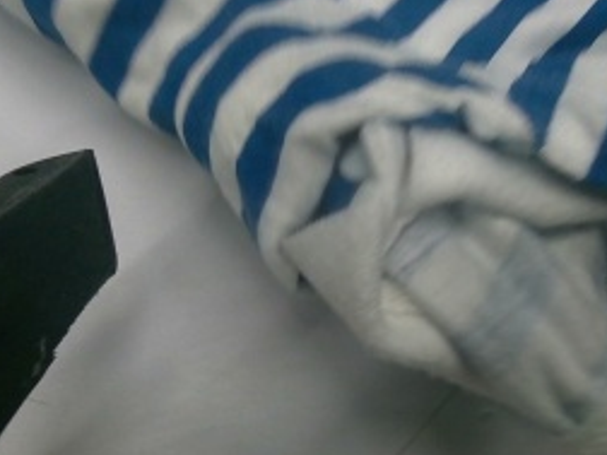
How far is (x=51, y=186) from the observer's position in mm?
76

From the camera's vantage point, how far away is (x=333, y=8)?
87 mm

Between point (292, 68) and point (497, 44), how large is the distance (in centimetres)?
4.4

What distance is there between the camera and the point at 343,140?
71mm

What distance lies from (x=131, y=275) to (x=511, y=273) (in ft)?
0.258

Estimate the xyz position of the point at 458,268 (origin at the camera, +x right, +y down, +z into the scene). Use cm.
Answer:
(2.4, 0.6, 8.1)

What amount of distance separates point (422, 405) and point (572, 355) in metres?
0.038

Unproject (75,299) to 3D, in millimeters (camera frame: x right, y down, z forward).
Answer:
(-35, 11, 83)

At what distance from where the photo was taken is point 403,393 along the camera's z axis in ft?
0.366

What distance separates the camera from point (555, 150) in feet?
0.247

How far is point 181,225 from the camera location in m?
0.120

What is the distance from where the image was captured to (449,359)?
0.081 m

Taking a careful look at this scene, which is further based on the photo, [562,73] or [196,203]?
[196,203]

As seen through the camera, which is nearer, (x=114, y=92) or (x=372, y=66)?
(x=372, y=66)

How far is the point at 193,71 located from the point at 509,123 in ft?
0.195

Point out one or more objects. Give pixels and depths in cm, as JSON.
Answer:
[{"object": "striped garment", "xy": [442, 217], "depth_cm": 8.3}]

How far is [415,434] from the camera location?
0.109 metres

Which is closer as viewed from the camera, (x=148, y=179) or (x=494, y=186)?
(x=494, y=186)
